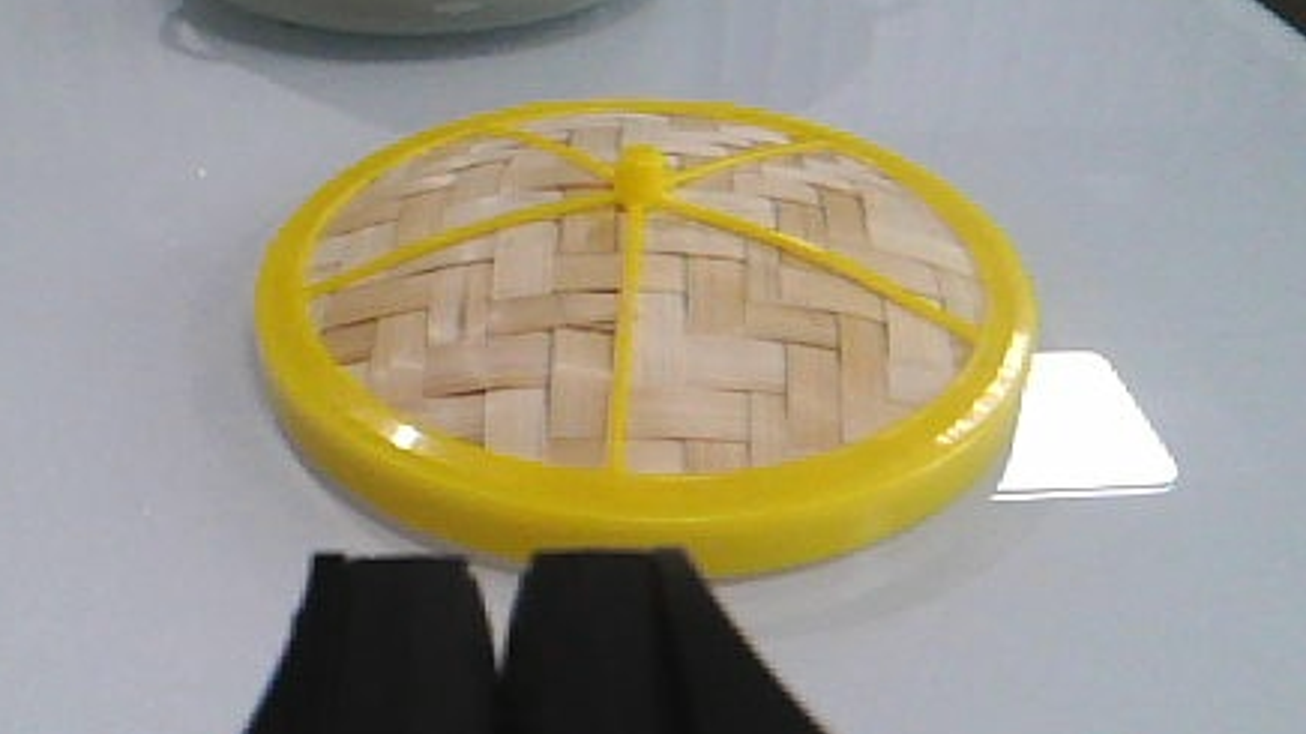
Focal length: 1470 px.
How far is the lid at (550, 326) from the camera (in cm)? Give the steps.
True size ~ 20.5 cm
Endpoints: (260, 304), (1025, 362)
Apparent size = sqrt((1025 - 260)**2 + (362 - 304)**2) = 767 px
Distance = focal length * true size / apparent size = 1470 * 20.5 / 767 = 39.3 cm
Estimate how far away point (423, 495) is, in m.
0.351
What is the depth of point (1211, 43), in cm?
60.3
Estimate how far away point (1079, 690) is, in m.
0.316
